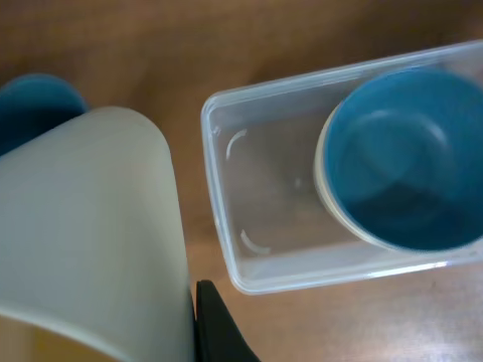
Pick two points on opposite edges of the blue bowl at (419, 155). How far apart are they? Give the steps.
Actual size: about 16.5 cm
Edges: (419, 68), (419, 250)
Apparent size = 250 - 68 = 182 px
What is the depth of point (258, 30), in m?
0.41
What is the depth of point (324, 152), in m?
0.30
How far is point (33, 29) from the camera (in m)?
0.44
